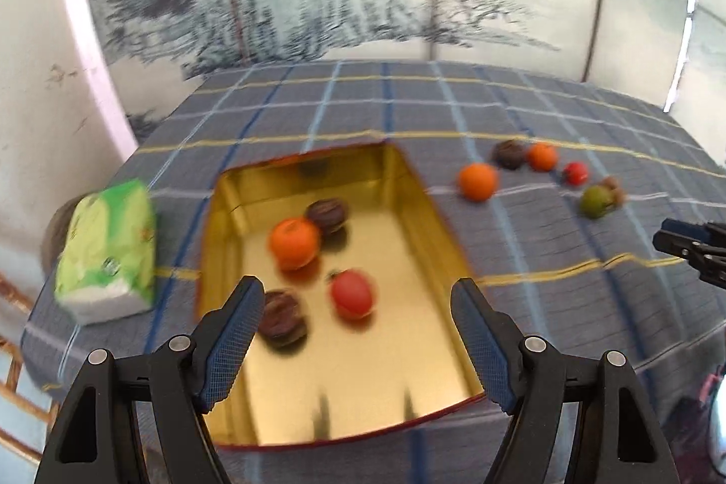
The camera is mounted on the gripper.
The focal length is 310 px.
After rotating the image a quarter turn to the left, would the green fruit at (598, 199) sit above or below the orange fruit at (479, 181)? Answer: above
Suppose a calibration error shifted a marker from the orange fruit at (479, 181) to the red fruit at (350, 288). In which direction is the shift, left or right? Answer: left
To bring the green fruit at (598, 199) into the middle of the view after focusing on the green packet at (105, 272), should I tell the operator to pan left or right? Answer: right
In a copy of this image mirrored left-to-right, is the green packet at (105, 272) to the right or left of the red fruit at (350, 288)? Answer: right
